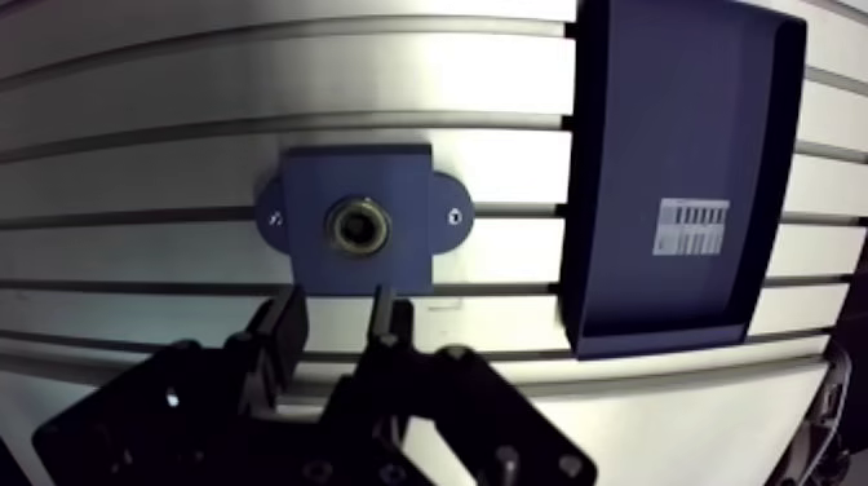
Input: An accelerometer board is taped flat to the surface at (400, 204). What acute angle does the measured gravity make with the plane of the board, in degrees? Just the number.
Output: 88
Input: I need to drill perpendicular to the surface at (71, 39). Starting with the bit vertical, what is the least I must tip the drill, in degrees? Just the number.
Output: 0
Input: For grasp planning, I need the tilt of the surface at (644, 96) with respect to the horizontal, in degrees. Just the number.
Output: 1
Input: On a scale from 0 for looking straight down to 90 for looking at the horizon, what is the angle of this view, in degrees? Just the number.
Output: 24
